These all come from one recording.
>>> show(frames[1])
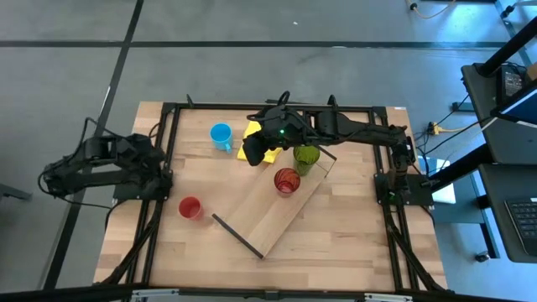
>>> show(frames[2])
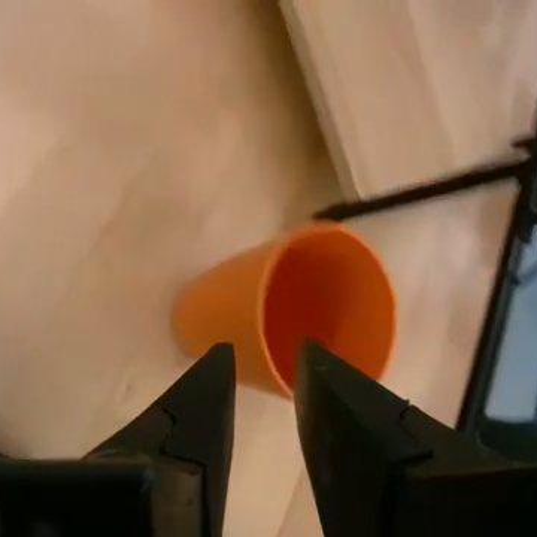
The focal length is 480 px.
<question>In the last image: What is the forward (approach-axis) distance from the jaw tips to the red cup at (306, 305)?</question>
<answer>Approx. 117mm.</answer>
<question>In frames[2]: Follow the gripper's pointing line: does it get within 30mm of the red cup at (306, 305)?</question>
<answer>No.</answer>
